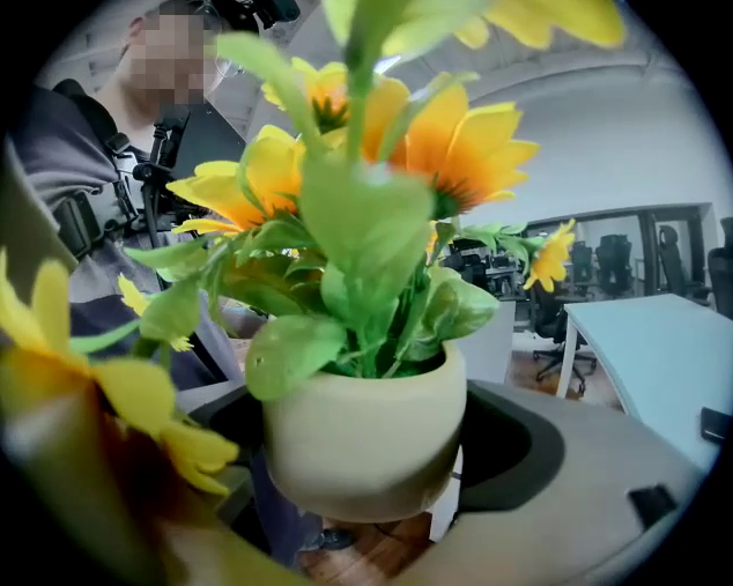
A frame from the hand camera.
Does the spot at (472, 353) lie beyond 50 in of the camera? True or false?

false

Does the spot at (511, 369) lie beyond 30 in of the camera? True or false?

true

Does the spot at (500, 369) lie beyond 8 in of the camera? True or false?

true

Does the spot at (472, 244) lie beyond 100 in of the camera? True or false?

false

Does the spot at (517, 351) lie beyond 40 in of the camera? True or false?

true

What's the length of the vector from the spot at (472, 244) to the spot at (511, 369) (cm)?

around 151.1 cm

